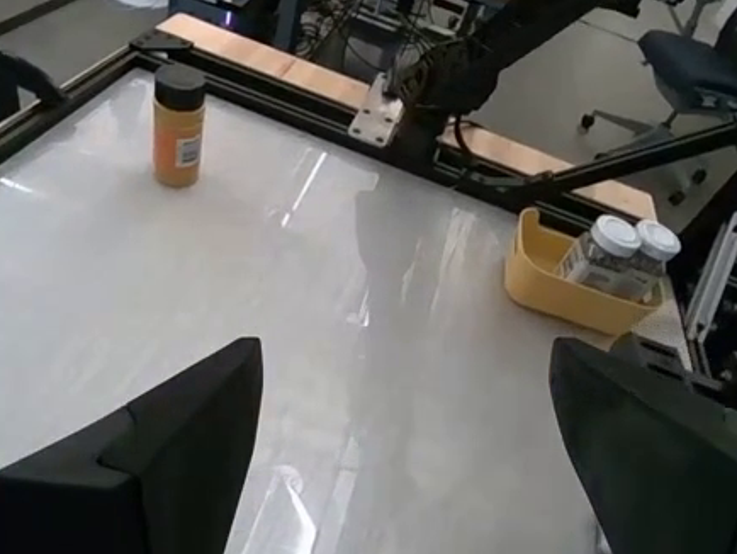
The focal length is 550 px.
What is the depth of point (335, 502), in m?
0.386
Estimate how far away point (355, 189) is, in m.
0.641
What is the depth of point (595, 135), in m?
2.841
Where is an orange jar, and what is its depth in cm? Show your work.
Location: (179, 80)
Edges: (176, 186), (180, 65)
Span in pixels = sqrt((180 - 176)^2 + (186 - 65)^2) = 121 px
Actual span ≈ 11.6 cm
Distance from the camera = focal length * actual span / span in pixels = 550 * 11.6 / 121 = 52.7 cm
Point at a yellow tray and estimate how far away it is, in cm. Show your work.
Location: (552, 296)
Edges: (513, 246), (631, 327)
Span in pixels = sqrt((631 - 513)^2 + (327 - 246)^2) = 143 px
Actual span ≈ 14.7 cm
Distance from the camera = focal length * actual span / span in pixels = 550 * 14.7 / 143 = 56.5 cm
